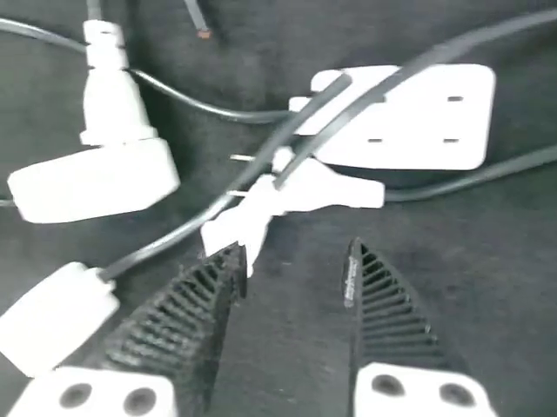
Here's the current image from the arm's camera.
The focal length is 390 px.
Input: Along the viewing direction, how far away is the spot at pixel (550,258)?
Output: 137mm.
Input: Say the depth of the outlet socket at (418,122).
Output: 114mm.
Input: Relative to the camera, is the spot at pixel (337,233) farther off than the spot at pixel (82,252)?
Output: No.
